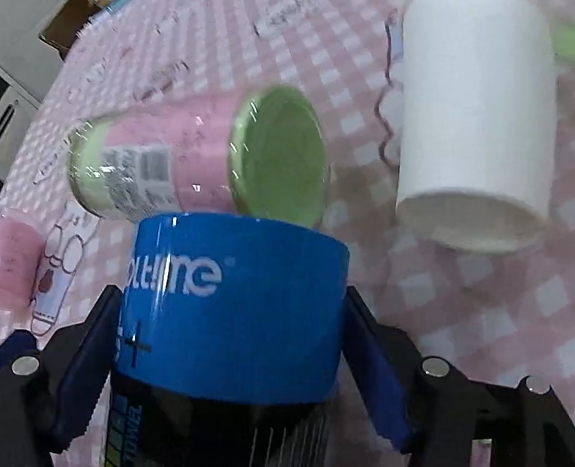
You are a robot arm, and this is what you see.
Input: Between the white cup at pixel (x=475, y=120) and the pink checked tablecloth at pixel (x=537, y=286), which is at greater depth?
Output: the pink checked tablecloth
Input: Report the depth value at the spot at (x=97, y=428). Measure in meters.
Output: 0.167 m
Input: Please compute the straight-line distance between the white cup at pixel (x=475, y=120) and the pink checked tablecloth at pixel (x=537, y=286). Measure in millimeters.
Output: 67 mm
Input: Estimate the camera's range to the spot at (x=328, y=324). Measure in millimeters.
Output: 101 mm
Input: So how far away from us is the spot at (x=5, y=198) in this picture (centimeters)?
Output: 38.9 cm
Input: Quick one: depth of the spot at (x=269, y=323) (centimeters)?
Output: 8.8 cm
